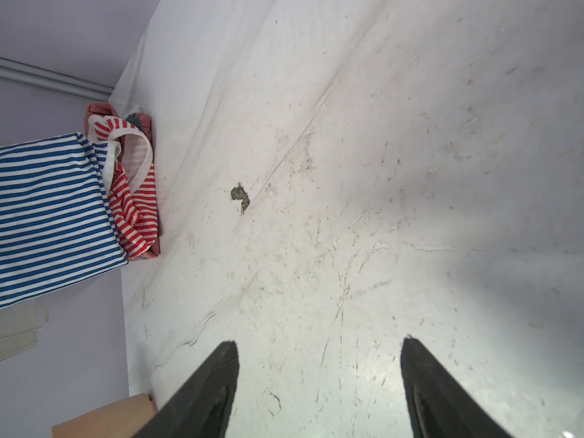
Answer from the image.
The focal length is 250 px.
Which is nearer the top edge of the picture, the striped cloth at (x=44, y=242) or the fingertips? The striped cloth at (x=44, y=242).
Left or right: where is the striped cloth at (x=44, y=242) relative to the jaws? Left.
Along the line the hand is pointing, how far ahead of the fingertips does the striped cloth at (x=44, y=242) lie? 19.7cm.
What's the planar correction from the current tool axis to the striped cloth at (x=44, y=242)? 33.3cm to the left / 8.1cm down.
